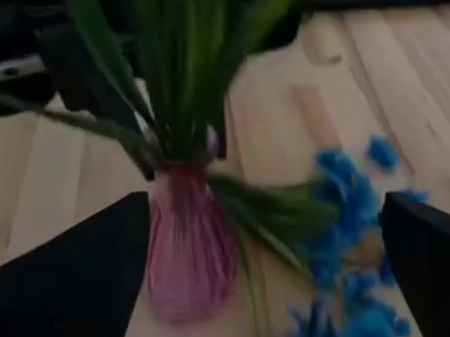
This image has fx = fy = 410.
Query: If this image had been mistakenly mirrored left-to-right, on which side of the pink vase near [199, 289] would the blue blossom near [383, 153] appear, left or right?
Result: left
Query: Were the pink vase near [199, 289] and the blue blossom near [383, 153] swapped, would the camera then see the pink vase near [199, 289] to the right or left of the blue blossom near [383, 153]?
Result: right
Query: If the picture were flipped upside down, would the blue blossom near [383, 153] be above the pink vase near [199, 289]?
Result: no
